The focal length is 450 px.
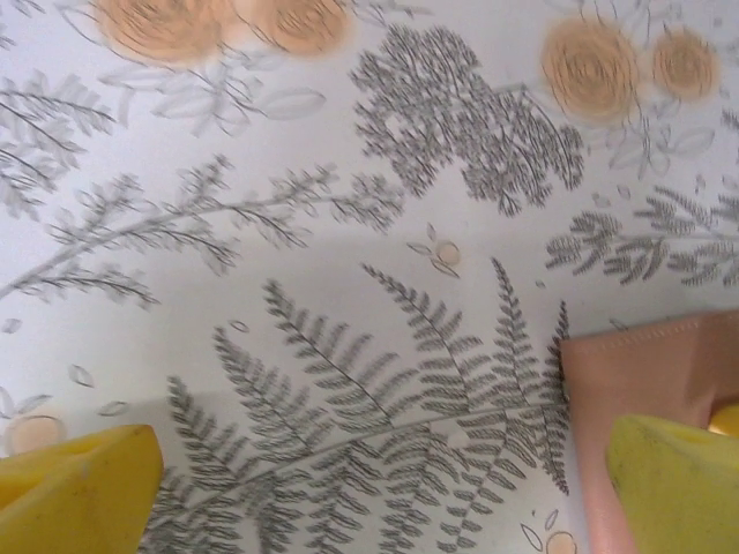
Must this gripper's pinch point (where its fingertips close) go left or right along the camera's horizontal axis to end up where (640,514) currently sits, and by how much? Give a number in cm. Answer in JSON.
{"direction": "right", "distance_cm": 4.8}

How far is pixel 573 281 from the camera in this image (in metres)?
0.153

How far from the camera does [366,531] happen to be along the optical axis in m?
0.130

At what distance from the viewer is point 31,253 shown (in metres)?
0.121

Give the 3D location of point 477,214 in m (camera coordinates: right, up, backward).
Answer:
(0.034, 0.021, -0.149)

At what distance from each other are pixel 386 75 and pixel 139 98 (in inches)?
3.01

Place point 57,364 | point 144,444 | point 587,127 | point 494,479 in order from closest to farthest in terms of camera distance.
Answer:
point 144,444 → point 57,364 → point 494,479 → point 587,127

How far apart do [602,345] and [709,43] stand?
134 millimetres

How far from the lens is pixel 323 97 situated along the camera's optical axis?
0.469 feet

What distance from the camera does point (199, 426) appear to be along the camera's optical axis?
0.124m

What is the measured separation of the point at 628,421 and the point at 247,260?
10.3cm

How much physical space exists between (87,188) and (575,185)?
0.510 feet

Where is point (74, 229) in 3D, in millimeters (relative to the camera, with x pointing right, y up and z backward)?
(-83, 14, -124)

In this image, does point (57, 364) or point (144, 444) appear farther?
point (57, 364)

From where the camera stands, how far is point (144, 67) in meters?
0.133

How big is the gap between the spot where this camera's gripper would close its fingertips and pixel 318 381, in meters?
0.043

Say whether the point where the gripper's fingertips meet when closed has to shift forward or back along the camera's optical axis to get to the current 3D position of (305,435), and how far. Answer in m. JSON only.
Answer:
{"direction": "forward", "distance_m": 0.036}

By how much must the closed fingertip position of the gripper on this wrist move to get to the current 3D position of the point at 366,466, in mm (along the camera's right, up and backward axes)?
(-4, -21, -38)

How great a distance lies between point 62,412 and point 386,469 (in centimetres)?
9.0

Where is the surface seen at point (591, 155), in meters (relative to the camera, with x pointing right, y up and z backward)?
(0.078, 0.044, -0.161)

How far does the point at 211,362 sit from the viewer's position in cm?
12.7

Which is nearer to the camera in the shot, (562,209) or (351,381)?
(351,381)

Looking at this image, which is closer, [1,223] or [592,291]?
[1,223]

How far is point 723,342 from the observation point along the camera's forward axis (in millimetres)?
153

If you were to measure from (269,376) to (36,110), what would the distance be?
100mm

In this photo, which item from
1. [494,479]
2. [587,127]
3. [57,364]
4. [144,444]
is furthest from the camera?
[587,127]

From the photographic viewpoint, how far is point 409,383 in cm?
13.8
